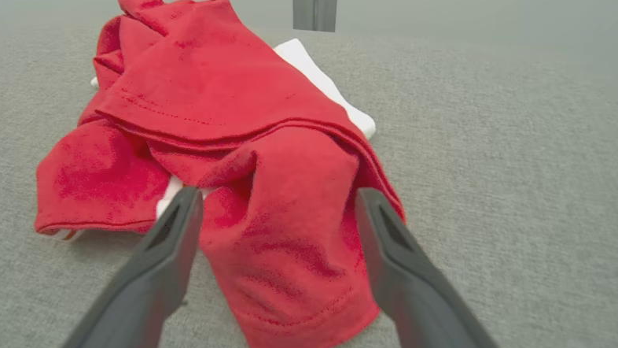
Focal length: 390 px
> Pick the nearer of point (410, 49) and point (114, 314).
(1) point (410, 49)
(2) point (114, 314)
2
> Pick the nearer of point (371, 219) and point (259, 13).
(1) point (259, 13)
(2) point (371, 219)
2
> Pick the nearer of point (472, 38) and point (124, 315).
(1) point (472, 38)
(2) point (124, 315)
2
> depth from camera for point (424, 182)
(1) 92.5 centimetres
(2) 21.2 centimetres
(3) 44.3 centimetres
2
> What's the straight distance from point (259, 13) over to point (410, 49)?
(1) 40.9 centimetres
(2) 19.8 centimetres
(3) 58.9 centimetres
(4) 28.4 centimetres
1
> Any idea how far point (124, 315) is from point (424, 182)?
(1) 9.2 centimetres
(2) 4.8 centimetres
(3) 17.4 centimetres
3
